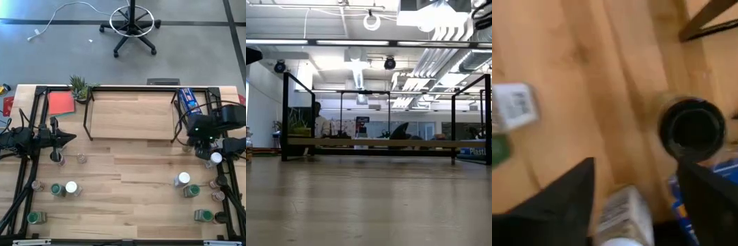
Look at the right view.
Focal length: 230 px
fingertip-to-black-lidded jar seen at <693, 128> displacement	Right 39 mm, then up 4 mm, then forward 42 mm
